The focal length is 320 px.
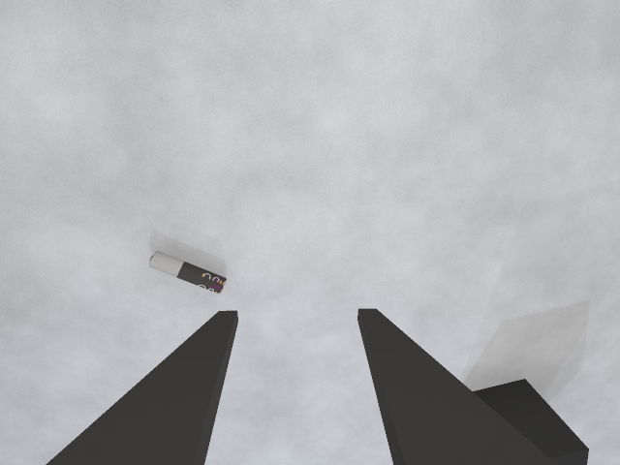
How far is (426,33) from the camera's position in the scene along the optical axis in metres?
0.166

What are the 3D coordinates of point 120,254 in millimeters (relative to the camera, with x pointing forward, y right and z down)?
(195, -114, 13)

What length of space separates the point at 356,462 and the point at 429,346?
5.06 inches

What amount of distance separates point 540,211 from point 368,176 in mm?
116

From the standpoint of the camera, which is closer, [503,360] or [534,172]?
[534,172]

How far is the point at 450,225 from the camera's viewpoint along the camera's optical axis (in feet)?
0.675

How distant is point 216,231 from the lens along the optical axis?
19.4cm

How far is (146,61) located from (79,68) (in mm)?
32

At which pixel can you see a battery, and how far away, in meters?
(187,271), 0.192 meters

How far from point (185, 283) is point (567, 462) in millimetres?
270

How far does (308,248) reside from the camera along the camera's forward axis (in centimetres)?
20.3

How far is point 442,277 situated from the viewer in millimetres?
219

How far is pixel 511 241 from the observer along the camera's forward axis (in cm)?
21.4

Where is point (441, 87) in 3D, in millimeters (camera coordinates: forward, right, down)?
(176, 71, -79)

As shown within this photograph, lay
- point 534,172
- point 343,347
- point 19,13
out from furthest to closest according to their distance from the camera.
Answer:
point 343,347 > point 534,172 > point 19,13

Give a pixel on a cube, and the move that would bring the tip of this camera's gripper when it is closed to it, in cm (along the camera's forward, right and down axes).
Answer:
(536, 421), offset (12.4, 16.2, 10.7)

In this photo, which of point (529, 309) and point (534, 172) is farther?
point (529, 309)

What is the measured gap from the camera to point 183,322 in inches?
8.45

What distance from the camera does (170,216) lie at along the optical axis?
0.189 meters
